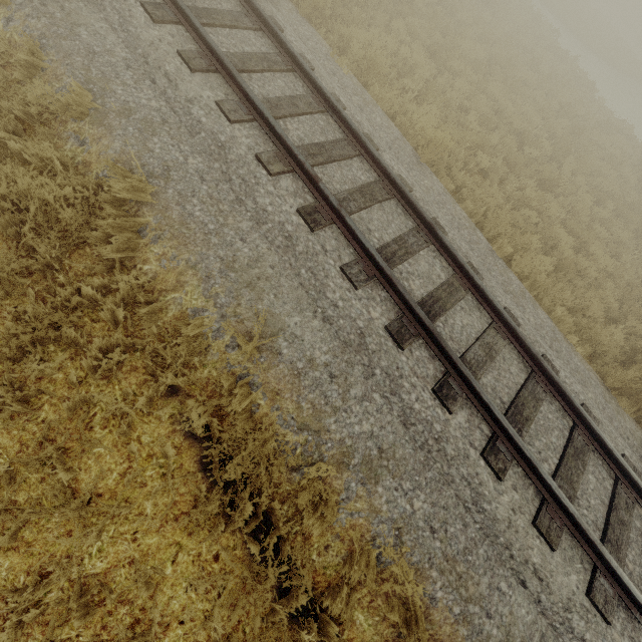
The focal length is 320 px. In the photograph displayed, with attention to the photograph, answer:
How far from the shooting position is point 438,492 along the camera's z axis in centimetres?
375

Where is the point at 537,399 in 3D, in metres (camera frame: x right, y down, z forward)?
(3.25, 1.18, 4.82)

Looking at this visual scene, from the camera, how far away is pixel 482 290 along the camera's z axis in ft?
16.8

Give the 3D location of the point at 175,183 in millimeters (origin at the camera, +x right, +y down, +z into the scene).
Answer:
(-1798, -1699, 3955)

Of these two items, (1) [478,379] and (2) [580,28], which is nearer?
(1) [478,379]

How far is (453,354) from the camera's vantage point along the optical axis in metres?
4.21

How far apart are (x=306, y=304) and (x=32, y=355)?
2712 mm

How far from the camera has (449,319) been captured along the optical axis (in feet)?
15.8

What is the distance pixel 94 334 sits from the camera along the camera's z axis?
3.43 meters

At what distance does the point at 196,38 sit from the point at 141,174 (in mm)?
2723

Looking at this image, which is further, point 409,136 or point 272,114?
point 409,136

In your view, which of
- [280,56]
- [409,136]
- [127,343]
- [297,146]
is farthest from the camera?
[409,136]

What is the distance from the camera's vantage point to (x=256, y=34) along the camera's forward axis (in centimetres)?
573

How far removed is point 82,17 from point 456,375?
7.06 m

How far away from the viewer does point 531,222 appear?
26.6 feet

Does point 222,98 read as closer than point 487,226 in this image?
Yes

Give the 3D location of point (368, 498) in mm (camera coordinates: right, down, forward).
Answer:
(511, 1900, 3445)

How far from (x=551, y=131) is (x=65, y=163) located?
1494cm

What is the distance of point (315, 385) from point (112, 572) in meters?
2.41

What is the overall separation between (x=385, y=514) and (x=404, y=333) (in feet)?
6.91

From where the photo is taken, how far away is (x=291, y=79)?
5.62 metres

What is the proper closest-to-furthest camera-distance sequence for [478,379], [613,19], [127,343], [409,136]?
[127,343] < [478,379] < [409,136] < [613,19]

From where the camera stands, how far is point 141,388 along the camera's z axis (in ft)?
11.2
